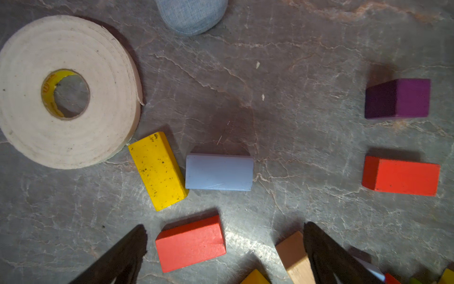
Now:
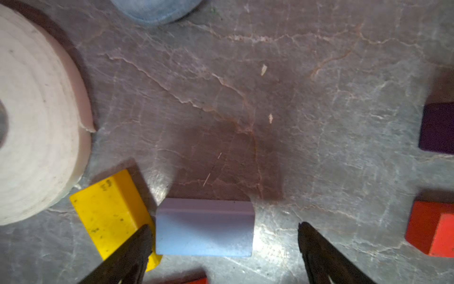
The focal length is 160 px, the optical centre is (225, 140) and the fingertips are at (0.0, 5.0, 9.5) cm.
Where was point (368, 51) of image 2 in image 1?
[325, 54]
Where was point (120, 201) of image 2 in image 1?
[162, 149]
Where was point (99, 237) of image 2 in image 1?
[146, 175]
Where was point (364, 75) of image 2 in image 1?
[324, 68]
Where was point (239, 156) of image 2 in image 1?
[242, 123]
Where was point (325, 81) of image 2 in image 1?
[298, 73]
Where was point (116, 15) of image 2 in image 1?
[162, 29]
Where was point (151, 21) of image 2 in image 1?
[188, 33]
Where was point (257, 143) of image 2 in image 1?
[254, 114]
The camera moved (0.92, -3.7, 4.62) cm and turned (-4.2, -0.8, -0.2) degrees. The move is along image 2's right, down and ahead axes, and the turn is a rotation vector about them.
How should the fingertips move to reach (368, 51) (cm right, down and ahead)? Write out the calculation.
In image 1: (325, 54)
Lens distortion: small
Corrected for the turn = (325, 54) rotated by (4.2, 0.8, 0.2) degrees = (333, 38)
Disparity in x = 333 - 368 = -35 px
Pixels from centre = 333 - 225 = 108 px
Depth = (focal length * move right - pixels from centre * move ahead) / disparity = (160 * 0.92 - 108 * 4.62) / (-35) = (147.2 - 498.96) / (-35) = -351.76 / (-35) = 10.1 cm
Right of the camera ≈ 9.1 cm
Down from the camera ≈ -5.3 cm
From the fingertips = (right, down, depth) - fingertips = (9.1, -5.3, 10.1) - (0.0, 5.0, 9.5) = (9.1, -10.3, 0.6) cm
Would the fingertips close on that exact spot? no
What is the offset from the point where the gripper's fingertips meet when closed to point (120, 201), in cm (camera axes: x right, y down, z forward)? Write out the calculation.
In image 1: (162, 149)
Lens distortion: small
Corrected for the turn = (162, 149) rotated by (4.2, 0.8, 0.2) degrees = (165, 137)
Disparity in y = 137 - 201 = -64 px
Pixels from centre = 137 - 140 = -3 px
Depth = (focal length * move down - pixels from centre * move ahead) / disparity = (160 * (-3.7) - (-3) * 4.62) / (-64) = (-592 - (-13.86)) / (-64) = -578.14 / (-64) = 9.0 cm
Right of the camera ≈ -5.9 cm
Down from the camera ≈ 3.2 cm
From the fingertips = (right, down, depth) - fingertips = (-5.9, 3.2, 9.0) - (0.0, 5.0, 9.5) = (-5.9, -1.8, -0.5) cm
Would the fingertips close on that exact spot? no
